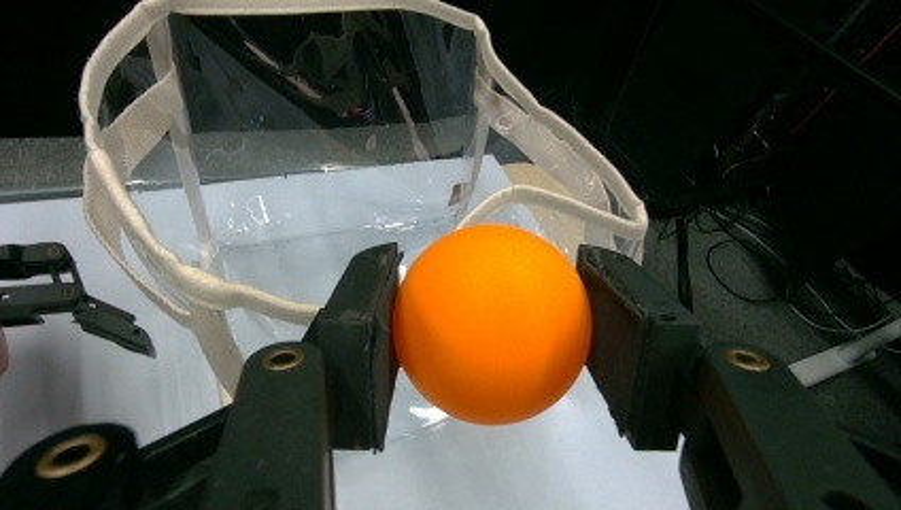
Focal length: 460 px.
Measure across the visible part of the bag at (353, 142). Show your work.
Actual size ~ 22.4 cm
Endpoints: (92, 227), (524, 87)
Apparent size = sqrt((524 - 92)**2 + (227 - 87)**2) = 454 px
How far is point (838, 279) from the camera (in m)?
1.617
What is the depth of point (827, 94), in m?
1.489
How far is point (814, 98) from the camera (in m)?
1.518
